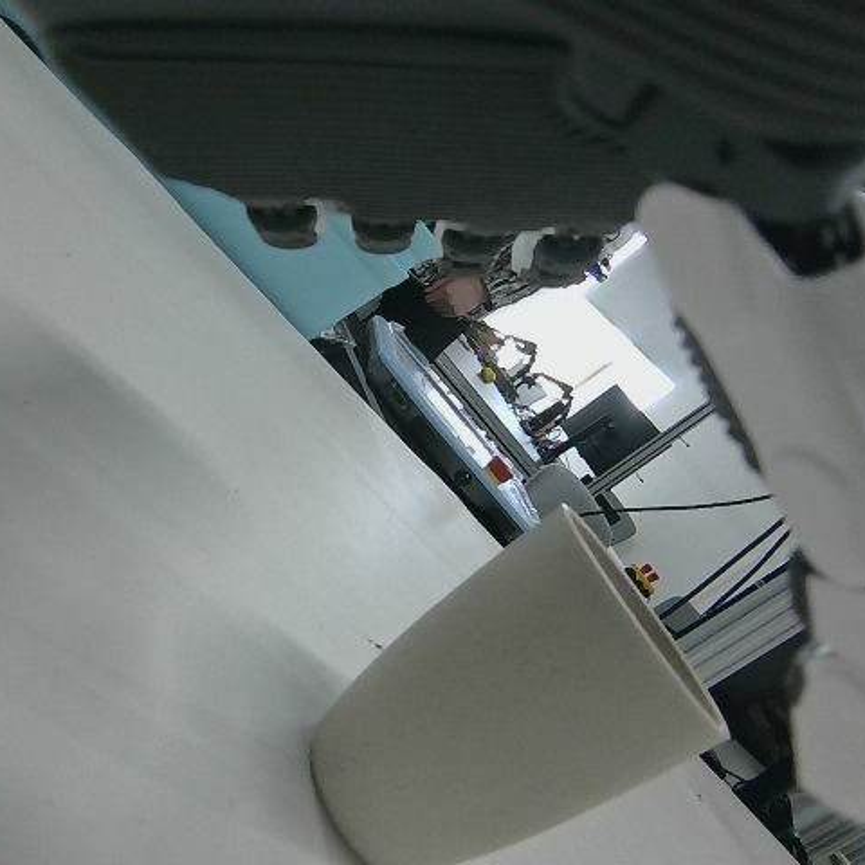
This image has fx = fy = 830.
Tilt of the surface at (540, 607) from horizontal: 84°
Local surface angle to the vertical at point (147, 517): 90°
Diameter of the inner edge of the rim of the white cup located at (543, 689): 0.062 m
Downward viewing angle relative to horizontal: 9°
